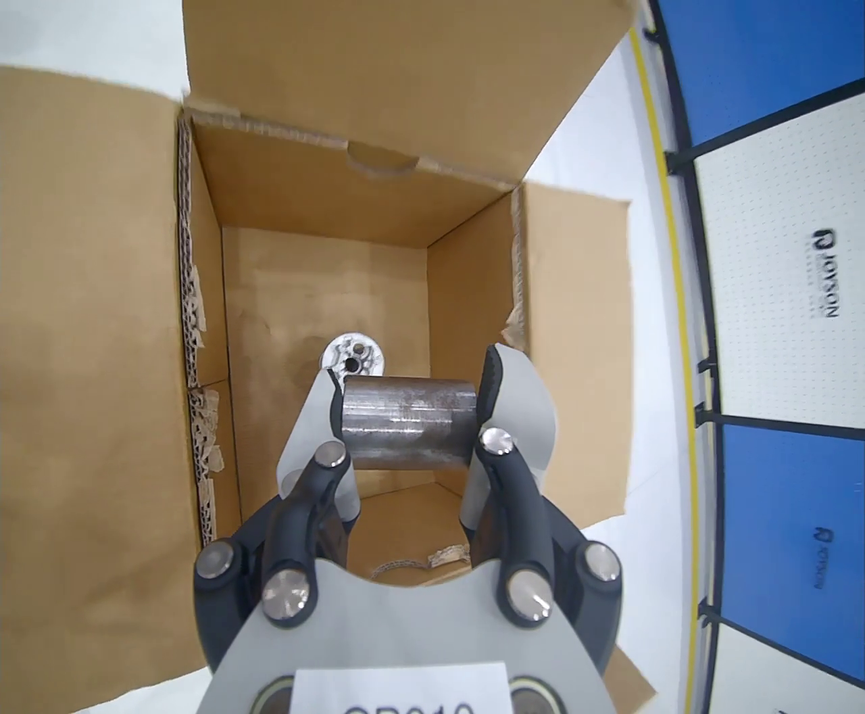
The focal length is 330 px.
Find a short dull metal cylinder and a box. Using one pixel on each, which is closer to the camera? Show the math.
Short dull metal cylinder: at (405, 423), depth ≈ 10.9 cm
Box: at (303, 203), depth ≈ 26.7 cm
Compare the depths: 10.9 < 26.7
Closer: short dull metal cylinder
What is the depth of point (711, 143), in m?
1.531
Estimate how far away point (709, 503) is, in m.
1.943
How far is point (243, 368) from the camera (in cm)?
30.8
